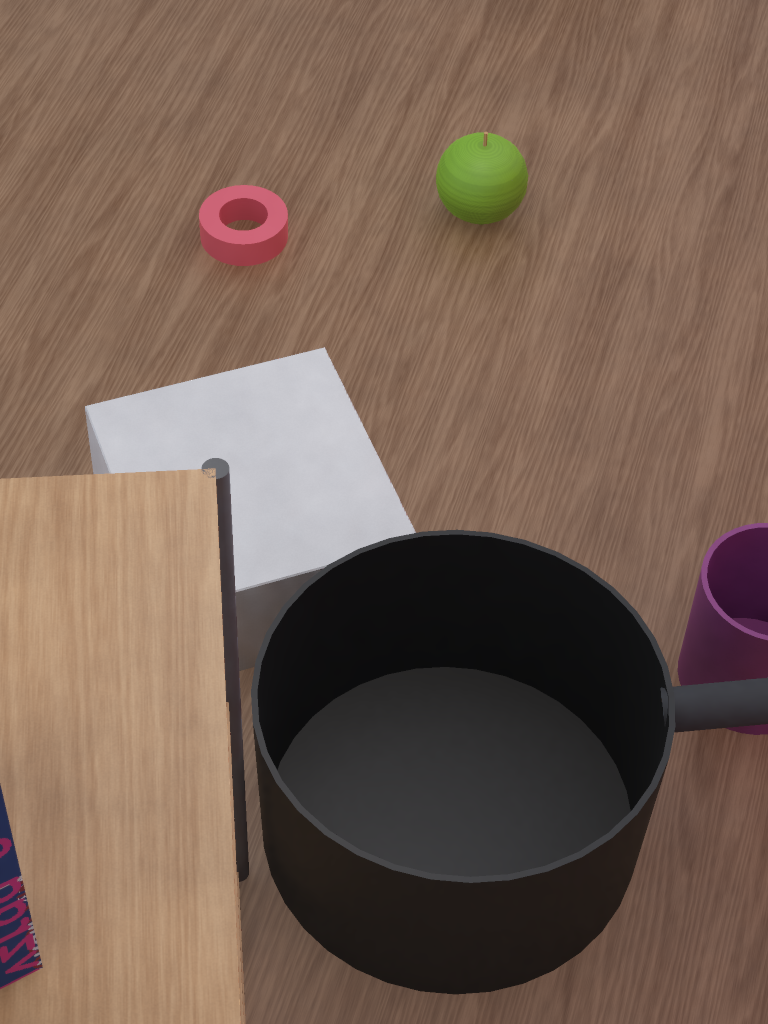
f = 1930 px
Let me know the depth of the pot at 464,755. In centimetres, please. Looks like 102.0 cm.
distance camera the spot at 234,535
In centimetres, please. 102.3 cm, roughly.
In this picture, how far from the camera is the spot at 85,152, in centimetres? 133.0 cm.
